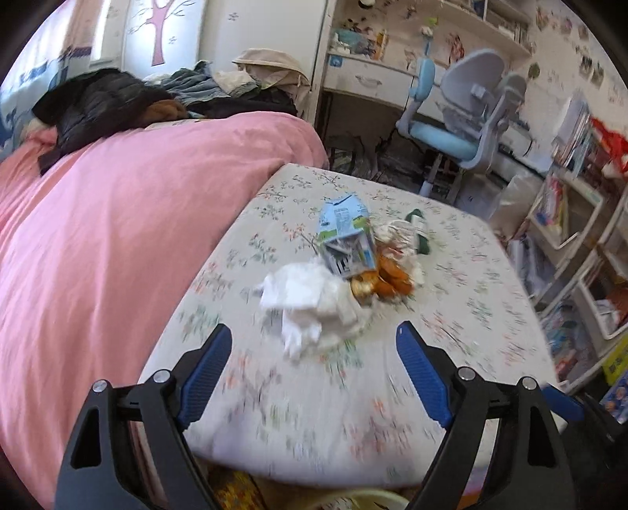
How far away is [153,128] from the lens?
52.6 cm

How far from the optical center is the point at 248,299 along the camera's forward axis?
22.2 cm

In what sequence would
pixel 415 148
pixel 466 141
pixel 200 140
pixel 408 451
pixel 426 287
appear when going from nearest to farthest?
pixel 408 451, pixel 426 287, pixel 200 140, pixel 466 141, pixel 415 148

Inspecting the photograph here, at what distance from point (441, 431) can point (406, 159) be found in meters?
1.58

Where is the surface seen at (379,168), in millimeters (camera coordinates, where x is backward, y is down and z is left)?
(-1359, -579, -399)

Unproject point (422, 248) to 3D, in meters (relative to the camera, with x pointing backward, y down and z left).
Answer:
(-0.323, -0.021, -0.155)

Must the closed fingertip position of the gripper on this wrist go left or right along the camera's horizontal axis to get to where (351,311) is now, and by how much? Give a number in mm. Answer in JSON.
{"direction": "right", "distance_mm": 32}

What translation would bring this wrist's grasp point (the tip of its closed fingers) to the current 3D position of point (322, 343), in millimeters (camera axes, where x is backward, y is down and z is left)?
(-71, 34, -7)

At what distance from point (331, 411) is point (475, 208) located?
1.18m

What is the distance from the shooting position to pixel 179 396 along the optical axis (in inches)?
2.38

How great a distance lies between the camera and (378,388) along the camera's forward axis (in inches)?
6.94

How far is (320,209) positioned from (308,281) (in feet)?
0.65

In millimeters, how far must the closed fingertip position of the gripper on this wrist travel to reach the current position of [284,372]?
72

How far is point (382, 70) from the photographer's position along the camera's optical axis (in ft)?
2.67

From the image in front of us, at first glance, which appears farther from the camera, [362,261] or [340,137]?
[340,137]

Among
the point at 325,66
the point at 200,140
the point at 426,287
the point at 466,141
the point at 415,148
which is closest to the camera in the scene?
the point at 426,287

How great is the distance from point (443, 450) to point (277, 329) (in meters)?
0.18

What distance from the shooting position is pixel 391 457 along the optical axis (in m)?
0.13

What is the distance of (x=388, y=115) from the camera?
1.35m

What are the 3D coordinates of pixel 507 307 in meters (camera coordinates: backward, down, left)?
(-0.271, 0.066, -0.290)

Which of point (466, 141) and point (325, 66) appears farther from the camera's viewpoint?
point (325, 66)

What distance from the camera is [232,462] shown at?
122mm

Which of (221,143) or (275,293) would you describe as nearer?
(275,293)

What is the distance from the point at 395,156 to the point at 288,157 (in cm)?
113.7

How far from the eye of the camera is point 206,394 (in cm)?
7.4

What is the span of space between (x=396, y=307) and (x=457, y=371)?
0.18m

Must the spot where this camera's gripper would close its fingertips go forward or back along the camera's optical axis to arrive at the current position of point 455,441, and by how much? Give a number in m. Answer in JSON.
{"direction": "back", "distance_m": 0.089}
